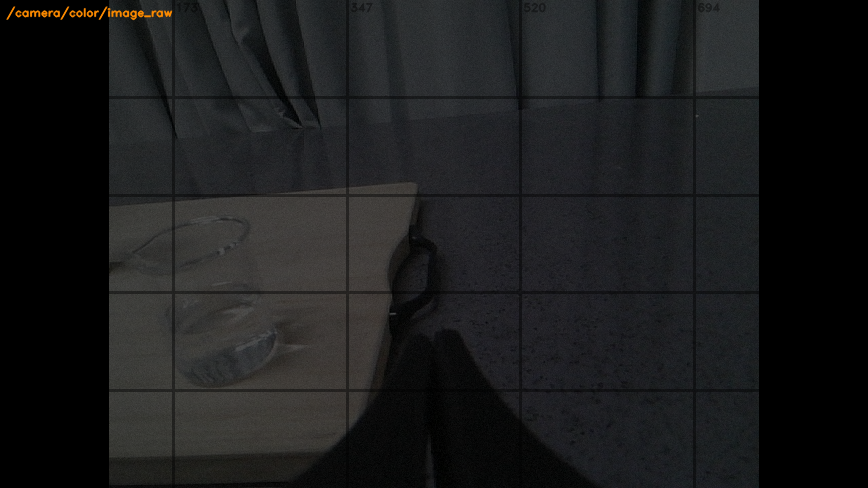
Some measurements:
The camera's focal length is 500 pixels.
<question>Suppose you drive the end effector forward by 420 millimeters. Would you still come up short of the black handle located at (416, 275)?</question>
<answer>No.</answer>
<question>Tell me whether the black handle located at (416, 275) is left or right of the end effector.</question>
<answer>Left.</answer>
